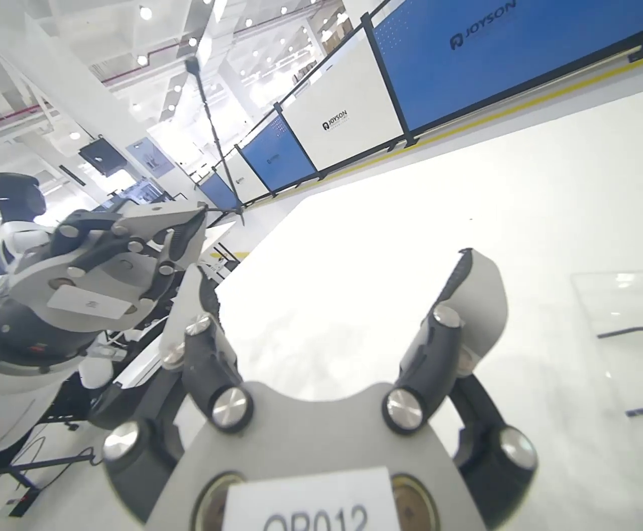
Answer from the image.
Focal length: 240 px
<question>ok so the point at <489, 89> and the point at <455, 439>, which one is further away from the camera in this shot
A) the point at <489, 89>
B) the point at <455, 439></question>
<answer>A)</answer>
<question>Give me the direct distance from the point at <252, 45> to the point at <340, 97>.
A) 8.5 metres
B) 4.3 metres</question>
<answer>B)</answer>
<question>How long would a straight line from the point at <538, 37> to the point at <270, 59> be?
A) 5.5 metres
B) 26.4 metres
C) 9.3 metres
D) 15.7 metres</question>
<answer>A)</answer>
<question>Let me know the depth of the point at <221, 95>.
A) 5.0 metres
B) 2.6 metres
C) 9.7 metres
D) 18.6 metres</question>
<answer>A)</answer>
<question>Can you estimate how far the point at <489, 89> is from the point at <221, 95>?
A) 5.3 metres
B) 8.1 metres</question>
<answer>A)</answer>
<question>How far away does the point at <270, 59> sit from the point where this was shot?
A) 8.2 metres
B) 5.2 metres
C) 3.4 metres
D) 12.8 metres</question>
<answer>B)</answer>
<question>Depth of the point at <252, 45> from the viewer?
A) 1.6 metres
B) 2.8 metres
C) 0.9 metres
D) 5.0 metres</question>
<answer>D)</answer>
<question>Looking at this photo, is the point at <340, 97> or the point at <538, 37> farther from where the picture was taken?
A) the point at <340, 97>
B) the point at <538, 37></question>
<answer>A)</answer>
